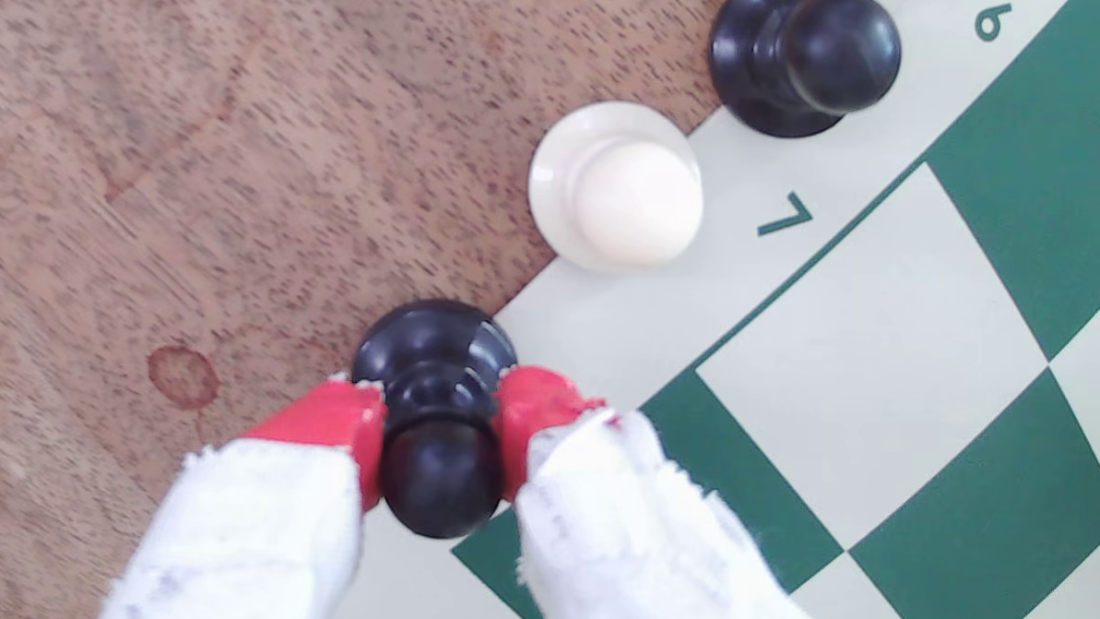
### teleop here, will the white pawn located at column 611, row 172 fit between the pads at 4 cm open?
Yep.

